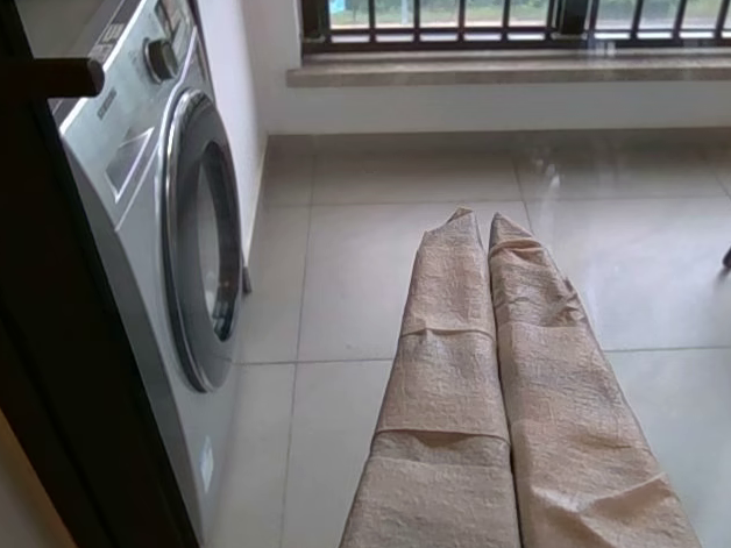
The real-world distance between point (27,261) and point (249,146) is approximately 1.45 metres.
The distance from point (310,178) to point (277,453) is 0.91 metres.
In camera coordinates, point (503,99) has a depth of 2.19 metres.
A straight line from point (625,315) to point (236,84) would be 1.08 metres long.
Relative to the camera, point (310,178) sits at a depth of 2.17 metres.
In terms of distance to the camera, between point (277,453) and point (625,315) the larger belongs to point (625,315).
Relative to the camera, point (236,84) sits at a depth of 1.86 metres.
